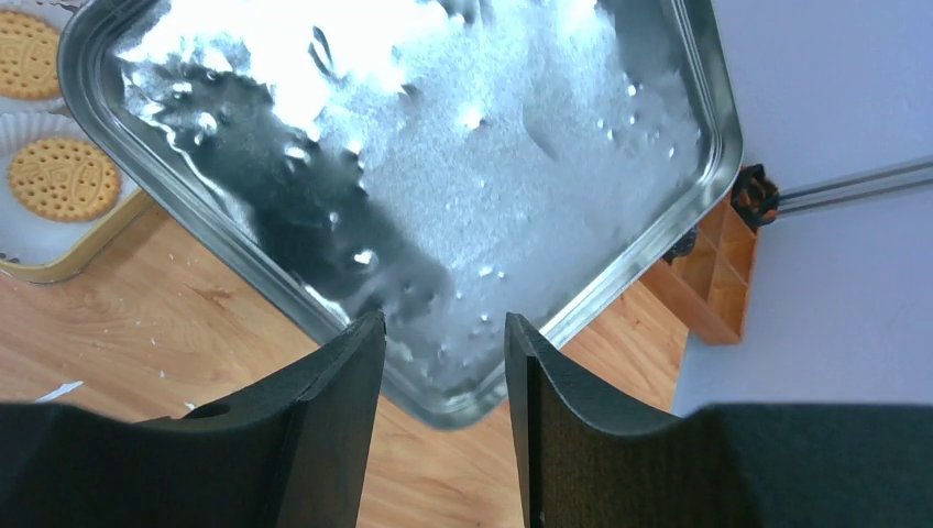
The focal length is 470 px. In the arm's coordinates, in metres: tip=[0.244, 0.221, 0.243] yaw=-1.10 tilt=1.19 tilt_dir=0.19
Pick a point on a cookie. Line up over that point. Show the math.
Cookie: pixel (63, 175)
Where the gripper would land: (394, 331)
Gap right in the image ≈ -0.127 m
Gap up in the image ≈ 0.093 m
Image right, in the arm's axes = (cos(yaw), sin(yaw)) = (cos(-1.10), sin(-1.10)) = (0.454, -0.891)
Image up, in the arm's axes = (-sin(yaw), cos(yaw)) = (0.891, 0.454)
Move = gap right × image right + gap up × image up = -0.127 × (0.454, -0.891) + 0.093 × (0.891, 0.454) = (0.025, 0.155) m
Goal = tip + move = (0.244, 0.221) + (0.025, 0.155) = (0.269, 0.376) m
Distance to move = √(0.025² + 0.155²) = 0.157 m
Lined up to begin with (within 0.02 m)? 0.157 ≥ 0.02, so no
